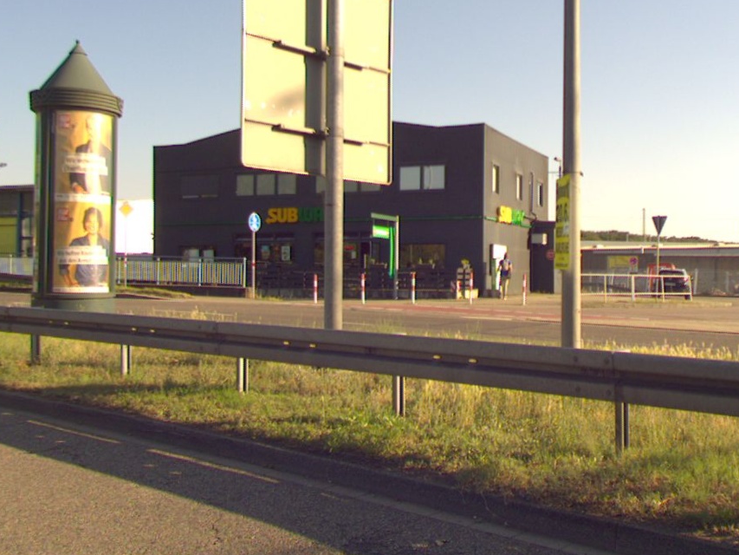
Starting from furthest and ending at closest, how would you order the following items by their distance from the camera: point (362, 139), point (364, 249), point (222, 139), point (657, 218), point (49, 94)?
point (364, 249) > point (222, 139) > point (657, 218) > point (49, 94) > point (362, 139)

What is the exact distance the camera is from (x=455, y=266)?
37.4 m

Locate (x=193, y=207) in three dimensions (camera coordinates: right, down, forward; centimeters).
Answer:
(-868, -340, 4398)

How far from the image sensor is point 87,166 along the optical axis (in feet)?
56.2

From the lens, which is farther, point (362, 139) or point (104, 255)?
point (104, 255)

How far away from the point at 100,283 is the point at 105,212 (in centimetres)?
135

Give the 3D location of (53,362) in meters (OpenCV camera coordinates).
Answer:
(-4.01, 1.05, 11.49)

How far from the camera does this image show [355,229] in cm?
3967

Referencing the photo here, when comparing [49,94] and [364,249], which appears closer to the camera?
[49,94]

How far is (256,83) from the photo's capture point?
10021mm

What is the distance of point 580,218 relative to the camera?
8.42 m

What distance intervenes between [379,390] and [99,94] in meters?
11.1

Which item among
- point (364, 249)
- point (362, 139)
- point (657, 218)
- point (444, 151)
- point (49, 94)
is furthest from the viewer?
point (364, 249)

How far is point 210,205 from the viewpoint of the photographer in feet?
142

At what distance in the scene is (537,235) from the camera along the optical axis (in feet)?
143

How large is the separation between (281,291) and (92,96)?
844 inches

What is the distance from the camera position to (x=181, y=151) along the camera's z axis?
4431 centimetres

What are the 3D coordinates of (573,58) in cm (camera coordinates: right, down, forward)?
(203, -210, 834)

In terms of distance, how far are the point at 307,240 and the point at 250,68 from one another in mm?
31089

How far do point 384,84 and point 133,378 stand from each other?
5020 mm

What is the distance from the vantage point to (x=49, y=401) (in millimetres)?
8554

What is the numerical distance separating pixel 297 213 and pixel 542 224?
12291 millimetres

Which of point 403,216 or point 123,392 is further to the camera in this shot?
point 403,216
